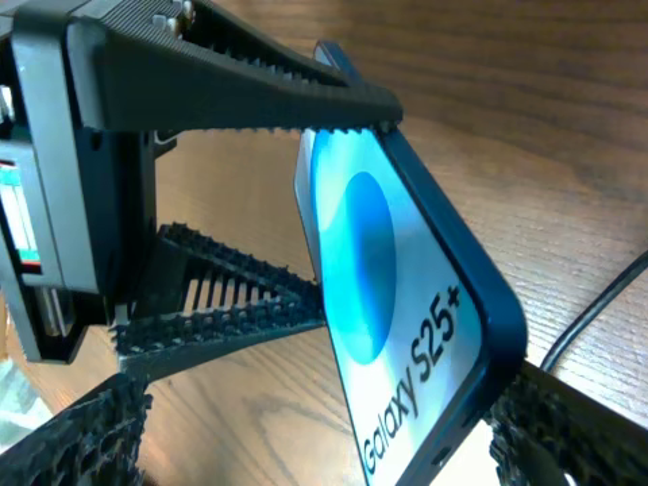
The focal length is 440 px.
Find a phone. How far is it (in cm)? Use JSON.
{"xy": [408, 270], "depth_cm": 9.8}
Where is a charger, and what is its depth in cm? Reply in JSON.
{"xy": [633, 272], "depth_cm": 16.9}
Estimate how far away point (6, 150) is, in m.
0.086
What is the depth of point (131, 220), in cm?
15.4
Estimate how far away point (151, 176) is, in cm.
16.3
